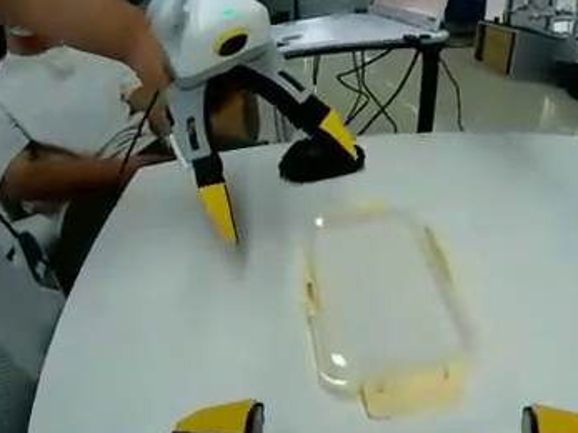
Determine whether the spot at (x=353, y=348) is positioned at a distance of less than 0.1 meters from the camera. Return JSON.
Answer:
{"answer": false}
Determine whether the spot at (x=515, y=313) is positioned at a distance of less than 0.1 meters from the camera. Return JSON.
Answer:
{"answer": false}
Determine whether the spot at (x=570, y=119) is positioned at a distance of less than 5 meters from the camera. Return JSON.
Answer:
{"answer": true}
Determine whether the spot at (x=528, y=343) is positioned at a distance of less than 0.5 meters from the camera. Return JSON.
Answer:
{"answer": true}
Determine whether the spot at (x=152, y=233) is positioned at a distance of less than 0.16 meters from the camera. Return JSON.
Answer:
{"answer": false}
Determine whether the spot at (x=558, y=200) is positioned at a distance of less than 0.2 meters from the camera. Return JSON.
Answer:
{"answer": false}
